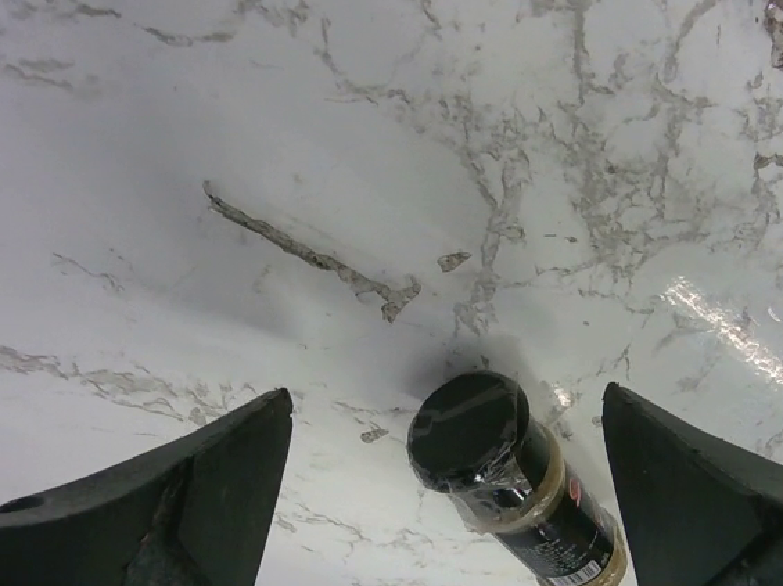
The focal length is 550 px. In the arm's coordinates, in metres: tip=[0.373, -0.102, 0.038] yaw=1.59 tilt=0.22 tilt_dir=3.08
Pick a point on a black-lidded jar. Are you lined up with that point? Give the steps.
Black-lidded jar: pixel (478, 448)
Going straight down, the gripper lands at: (444, 336)
Gap right in the image ≈ 0.009 m
Gap up in the image ≈ -0.012 m
Image right, in the arm's axes = (cos(yaw), sin(yaw)) = (cos(1.59), sin(1.59)) = (-0.019, 1.000)
Image up, in the arm's axes = (-sin(yaw), cos(yaw)) = (-1.000, -0.019)
Move = gap right * image right + gap up * image up = 0.009 * (-0.019, 1.000) + (-0.012) * (-1.000, -0.019) = (0.012, 0.009) m
New position = tip + move = (0.373, -0.102) + (0.012, 0.009) = (0.385, -0.093) m
Distance to move = sqrt(0.012^2 + 0.009^2) = 0.015 m
Lined up (within 0.02 m)? 0.015 < 0.02, so yes
